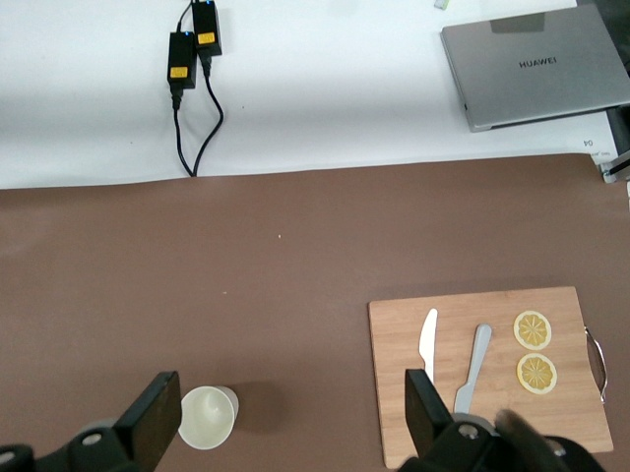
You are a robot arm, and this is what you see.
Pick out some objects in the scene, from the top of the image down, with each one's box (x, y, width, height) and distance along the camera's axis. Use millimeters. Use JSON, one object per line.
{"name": "black power adapter", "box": [192, 0, 29, 56], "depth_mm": 746}
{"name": "gray laptop", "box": [441, 5, 189, 127], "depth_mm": 715}
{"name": "black power adapter", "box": [167, 31, 30, 78], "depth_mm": 716}
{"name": "wooden cutting board", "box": [369, 287, 243, 181], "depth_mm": 550}
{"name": "white knife", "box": [418, 308, 20, 75], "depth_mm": 575}
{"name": "lemon slice", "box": [514, 311, 37, 39], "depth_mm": 577}
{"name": "white knife", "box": [454, 324, 38, 89], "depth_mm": 575}
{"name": "lemon slice", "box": [517, 353, 40, 41], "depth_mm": 562}
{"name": "white cup", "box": [178, 386, 61, 63], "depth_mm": 545}

